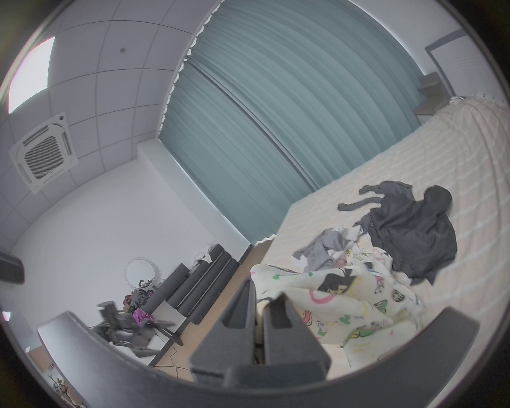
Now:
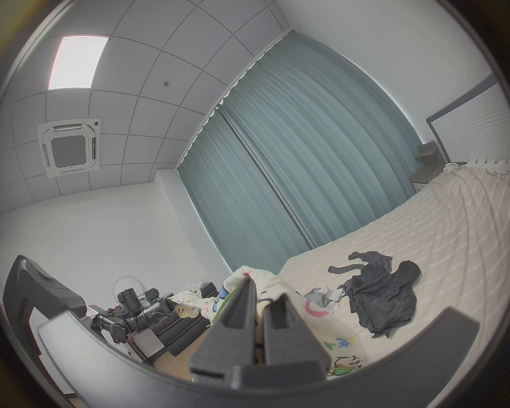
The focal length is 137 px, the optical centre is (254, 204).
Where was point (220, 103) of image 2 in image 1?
[188, 53]
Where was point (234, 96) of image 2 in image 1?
[202, 43]
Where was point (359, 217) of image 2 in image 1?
[362, 152]
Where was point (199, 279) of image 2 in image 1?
[206, 243]
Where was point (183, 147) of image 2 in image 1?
[158, 112]
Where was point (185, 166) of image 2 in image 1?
[165, 132]
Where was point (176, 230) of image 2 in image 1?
[172, 200]
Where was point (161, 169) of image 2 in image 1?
[141, 142]
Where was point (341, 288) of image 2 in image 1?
[358, 225]
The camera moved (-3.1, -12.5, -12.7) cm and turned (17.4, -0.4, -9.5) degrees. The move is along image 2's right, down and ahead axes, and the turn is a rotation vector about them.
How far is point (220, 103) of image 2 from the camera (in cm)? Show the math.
Match in image 1: (188, 53)
Lens distortion: too large to triangulate
Depth by eye ≈ 188.1 cm
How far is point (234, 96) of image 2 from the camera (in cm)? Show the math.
Match in image 1: (202, 43)
Lens distortion: too large to triangulate
Depth by eye ≈ 173.4 cm
